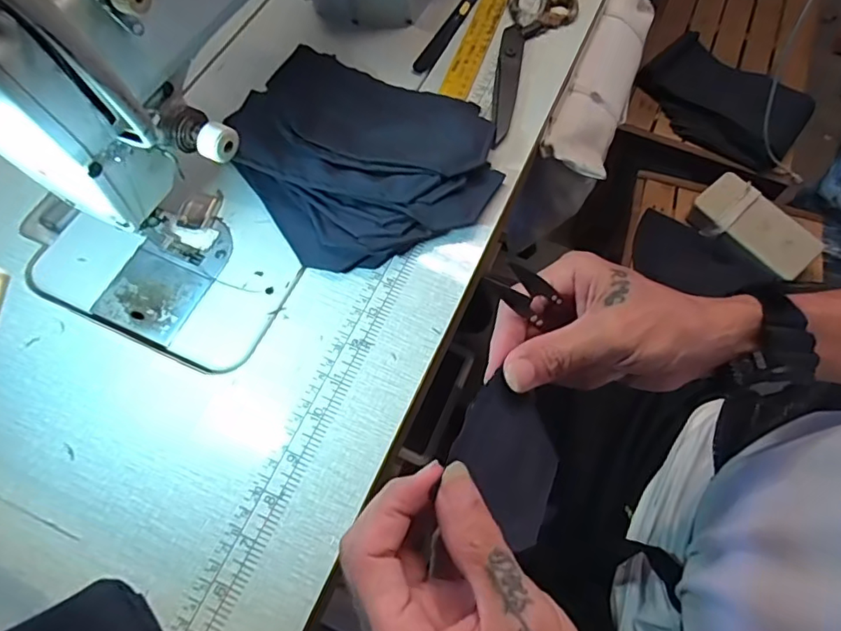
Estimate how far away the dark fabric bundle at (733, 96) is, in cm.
86.9
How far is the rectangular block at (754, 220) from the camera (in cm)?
75.6
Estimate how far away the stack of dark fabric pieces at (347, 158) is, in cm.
42.4
